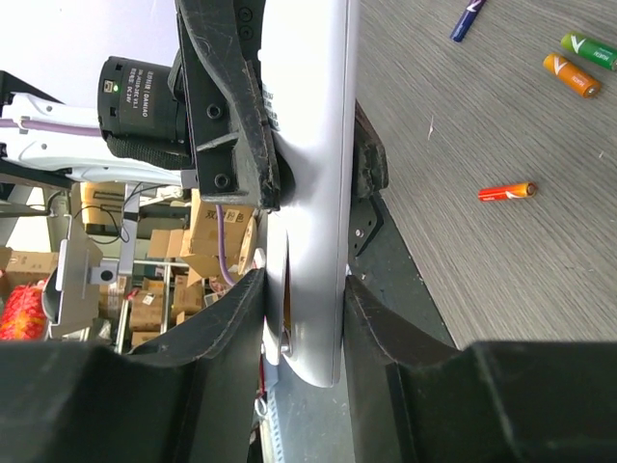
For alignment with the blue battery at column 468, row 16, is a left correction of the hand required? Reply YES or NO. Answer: NO.
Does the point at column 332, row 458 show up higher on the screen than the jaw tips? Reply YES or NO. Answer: NO.
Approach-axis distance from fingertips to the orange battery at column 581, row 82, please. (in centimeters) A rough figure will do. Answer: Looks like 14 centimeters.
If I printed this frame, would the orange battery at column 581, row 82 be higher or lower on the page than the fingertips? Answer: The orange battery at column 581, row 82 is higher in the frame.
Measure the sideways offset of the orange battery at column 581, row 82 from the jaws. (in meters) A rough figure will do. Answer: It's 0.17 meters to the right.
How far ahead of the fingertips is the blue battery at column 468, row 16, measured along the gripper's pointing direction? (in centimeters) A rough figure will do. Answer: Approximately 27 centimeters.
